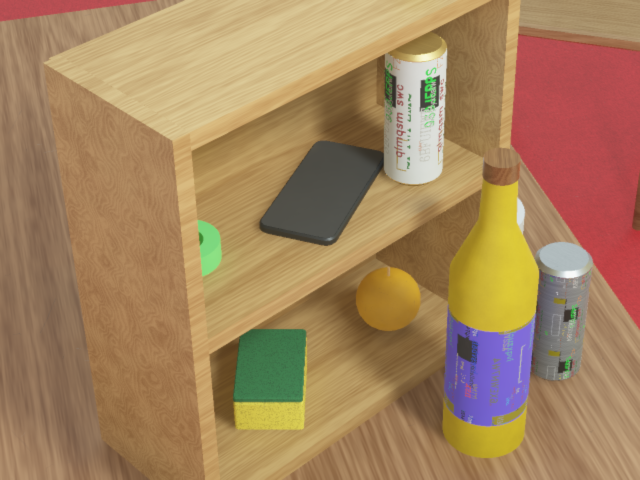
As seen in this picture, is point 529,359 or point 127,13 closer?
point 529,359

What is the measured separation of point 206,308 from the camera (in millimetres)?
1138

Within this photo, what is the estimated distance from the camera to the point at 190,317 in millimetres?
1079

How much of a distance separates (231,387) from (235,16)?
384 mm

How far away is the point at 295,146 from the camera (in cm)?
132.8

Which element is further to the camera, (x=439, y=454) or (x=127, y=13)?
(x=127, y=13)

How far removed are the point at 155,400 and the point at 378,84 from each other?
39.2cm

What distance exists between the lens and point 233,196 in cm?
126.4

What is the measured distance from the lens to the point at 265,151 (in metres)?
1.301

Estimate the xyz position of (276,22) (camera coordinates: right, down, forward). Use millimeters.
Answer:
(-35, -173, 1122)

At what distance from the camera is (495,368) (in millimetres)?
1219

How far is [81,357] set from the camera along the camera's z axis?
4.614 feet

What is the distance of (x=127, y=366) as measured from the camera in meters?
1.201

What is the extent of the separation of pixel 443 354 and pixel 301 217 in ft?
0.800

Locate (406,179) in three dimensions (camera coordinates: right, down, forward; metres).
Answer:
(0.077, -0.054, 1.264)

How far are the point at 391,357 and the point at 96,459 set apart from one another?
0.980 feet

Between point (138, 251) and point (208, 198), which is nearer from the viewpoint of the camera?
point (138, 251)
